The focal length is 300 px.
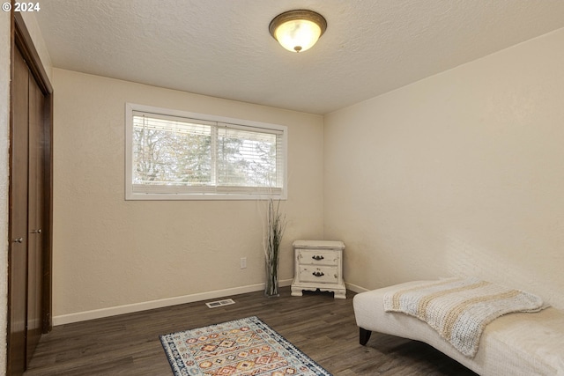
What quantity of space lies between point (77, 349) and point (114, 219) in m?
1.18

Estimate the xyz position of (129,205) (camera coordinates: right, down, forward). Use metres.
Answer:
(-1.59, 0.18, 3.17)

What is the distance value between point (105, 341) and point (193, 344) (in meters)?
0.76

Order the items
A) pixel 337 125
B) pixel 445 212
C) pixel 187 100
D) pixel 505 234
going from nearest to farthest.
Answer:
pixel 505 234
pixel 445 212
pixel 187 100
pixel 337 125

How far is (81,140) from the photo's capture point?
2.94 meters

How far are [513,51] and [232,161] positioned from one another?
2.93m

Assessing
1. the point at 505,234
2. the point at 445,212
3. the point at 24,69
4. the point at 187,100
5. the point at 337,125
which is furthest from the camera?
the point at 337,125

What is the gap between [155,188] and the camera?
3.34 m

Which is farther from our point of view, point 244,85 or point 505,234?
point 244,85

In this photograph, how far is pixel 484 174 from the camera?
258 centimetres

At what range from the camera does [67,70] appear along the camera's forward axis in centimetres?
288

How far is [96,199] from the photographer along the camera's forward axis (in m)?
3.01

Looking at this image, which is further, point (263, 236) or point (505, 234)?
point (263, 236)

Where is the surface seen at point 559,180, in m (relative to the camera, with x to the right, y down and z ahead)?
(1.96, -0.05, 2.15)

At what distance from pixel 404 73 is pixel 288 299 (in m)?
2.73

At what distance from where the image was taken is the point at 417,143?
3.15 meters

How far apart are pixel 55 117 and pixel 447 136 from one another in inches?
144

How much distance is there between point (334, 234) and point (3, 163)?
356 cm

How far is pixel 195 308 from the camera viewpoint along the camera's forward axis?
326 centimetres

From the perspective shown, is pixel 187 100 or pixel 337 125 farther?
pixel 337 125

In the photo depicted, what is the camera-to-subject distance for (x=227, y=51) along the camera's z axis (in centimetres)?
252

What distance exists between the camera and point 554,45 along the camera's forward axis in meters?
2.17

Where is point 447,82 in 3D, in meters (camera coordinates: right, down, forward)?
(1.55, -0.99, 2.86)
